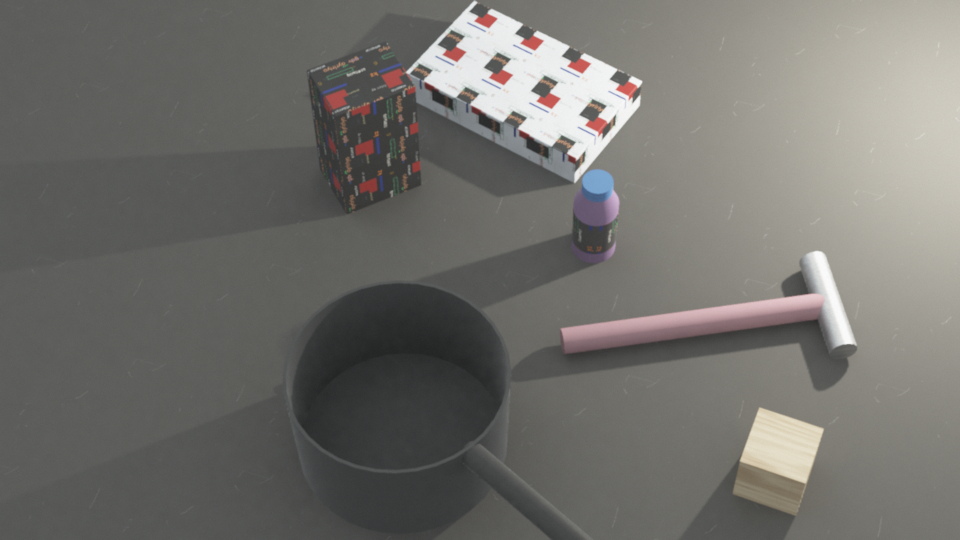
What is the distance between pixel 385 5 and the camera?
190.5cm

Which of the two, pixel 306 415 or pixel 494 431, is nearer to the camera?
pixel 494 431

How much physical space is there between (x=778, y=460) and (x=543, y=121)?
0.459 metres

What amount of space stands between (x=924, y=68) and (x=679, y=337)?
1.518ft

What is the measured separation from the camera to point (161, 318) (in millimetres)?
1654

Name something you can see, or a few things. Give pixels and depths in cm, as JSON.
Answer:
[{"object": "bottle", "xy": [595, 217], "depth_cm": 163.1}, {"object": "hammer", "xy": [731, 318], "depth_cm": 161.9}]

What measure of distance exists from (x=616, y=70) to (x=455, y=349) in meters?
0.386

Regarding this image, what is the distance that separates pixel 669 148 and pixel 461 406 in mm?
385

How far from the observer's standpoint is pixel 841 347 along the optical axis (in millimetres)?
1601

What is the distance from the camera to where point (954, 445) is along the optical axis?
5.120 feet

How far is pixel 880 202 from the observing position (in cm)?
173.0

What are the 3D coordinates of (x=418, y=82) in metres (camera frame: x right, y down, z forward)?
(-0.065, -0.199, 1.788)

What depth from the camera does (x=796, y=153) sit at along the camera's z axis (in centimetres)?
177.1

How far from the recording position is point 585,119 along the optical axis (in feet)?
5.737

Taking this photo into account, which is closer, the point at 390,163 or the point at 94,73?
the point at 390,163

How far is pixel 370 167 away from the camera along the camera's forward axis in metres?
1.689

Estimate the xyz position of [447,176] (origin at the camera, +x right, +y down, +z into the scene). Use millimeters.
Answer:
(-34, -97, 1757)

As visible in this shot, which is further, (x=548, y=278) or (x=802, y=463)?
(x=548, y=278)
